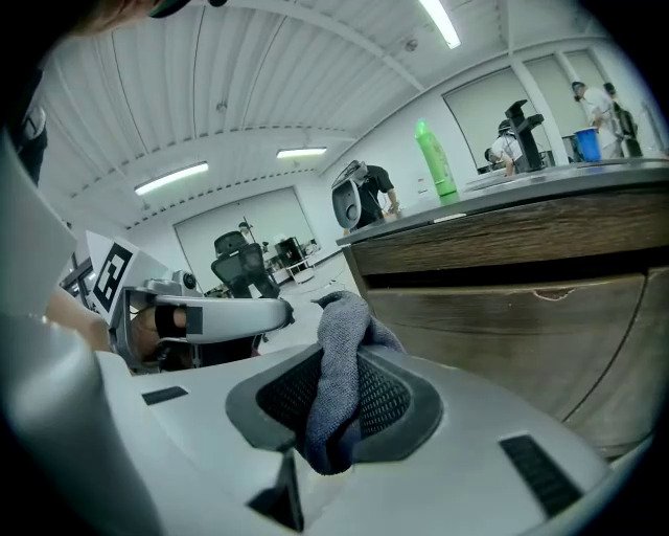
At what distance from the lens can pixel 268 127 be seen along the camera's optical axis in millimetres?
2072

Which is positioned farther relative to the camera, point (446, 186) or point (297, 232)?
point (297, 232)

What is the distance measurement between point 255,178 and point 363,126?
9.891 ft

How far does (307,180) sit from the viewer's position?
4575mm

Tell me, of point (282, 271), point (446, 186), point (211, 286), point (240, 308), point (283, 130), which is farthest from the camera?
point (282, 271)

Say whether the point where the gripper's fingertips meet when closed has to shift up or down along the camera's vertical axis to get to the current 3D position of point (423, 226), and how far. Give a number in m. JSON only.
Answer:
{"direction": "up", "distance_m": 0.096}

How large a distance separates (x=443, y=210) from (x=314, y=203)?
5016mm

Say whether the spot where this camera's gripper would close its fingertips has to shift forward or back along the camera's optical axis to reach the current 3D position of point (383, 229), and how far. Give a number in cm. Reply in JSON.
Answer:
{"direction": "forward", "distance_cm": 8.5}

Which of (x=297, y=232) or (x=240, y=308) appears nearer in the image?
(x=240, y=308)

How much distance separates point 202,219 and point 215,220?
1.079 ft

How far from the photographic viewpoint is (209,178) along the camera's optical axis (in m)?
2.546

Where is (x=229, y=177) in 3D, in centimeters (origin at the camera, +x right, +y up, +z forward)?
(-239.0, 203.0, 292.4)

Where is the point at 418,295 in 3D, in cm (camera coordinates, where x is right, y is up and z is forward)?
(10.9, -3.7, 19.1)

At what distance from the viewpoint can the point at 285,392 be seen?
0.220 feet

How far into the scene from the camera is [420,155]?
2640 millimetres

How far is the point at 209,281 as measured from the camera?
10.277 ft

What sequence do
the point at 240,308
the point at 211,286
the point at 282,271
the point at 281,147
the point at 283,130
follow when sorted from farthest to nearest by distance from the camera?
the point at 282,271 > the point at 211,286 > the point at 281,147 > the point at 283,130 > the point at 240,308

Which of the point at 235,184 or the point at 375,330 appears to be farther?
the point at 235,184

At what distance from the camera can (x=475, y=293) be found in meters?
0.137

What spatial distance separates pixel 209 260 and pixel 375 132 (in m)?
4.928

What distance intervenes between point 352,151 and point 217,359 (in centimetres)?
477.7

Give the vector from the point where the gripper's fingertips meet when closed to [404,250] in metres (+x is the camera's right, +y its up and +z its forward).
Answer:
(0.089, 0.073, 0.074)

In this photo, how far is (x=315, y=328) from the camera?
57.56 inches

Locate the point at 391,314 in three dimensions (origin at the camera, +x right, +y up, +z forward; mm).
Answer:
(90, -76, 240)

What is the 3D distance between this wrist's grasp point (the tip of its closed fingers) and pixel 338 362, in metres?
0.022

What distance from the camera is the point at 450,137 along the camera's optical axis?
2.103 meters

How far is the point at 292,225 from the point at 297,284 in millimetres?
1891
